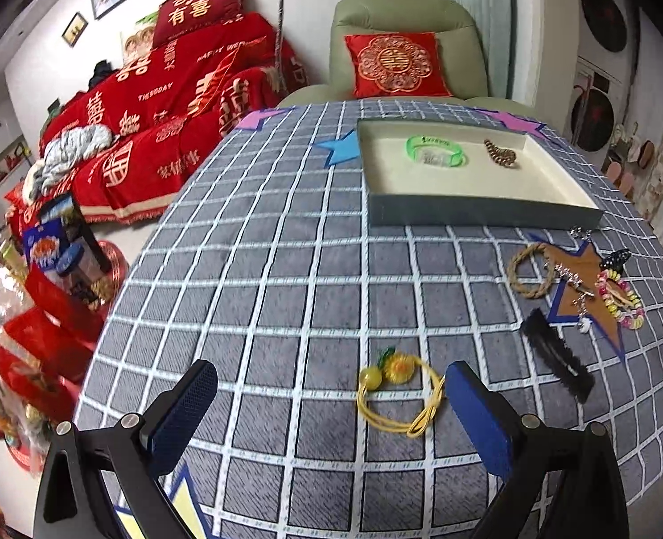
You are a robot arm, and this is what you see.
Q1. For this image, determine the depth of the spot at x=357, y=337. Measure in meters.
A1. It's 0.175 meters away.

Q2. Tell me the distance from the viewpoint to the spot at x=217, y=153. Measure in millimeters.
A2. The camera is 411 millimeters from the spot at x=217, y=153.

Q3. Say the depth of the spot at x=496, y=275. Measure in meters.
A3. 0.195 meters from the camera.

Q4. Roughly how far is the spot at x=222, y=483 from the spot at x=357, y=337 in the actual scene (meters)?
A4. I'd say 0.129 meters.

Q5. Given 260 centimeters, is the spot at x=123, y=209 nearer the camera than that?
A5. Yes

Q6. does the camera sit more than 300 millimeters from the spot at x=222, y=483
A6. No

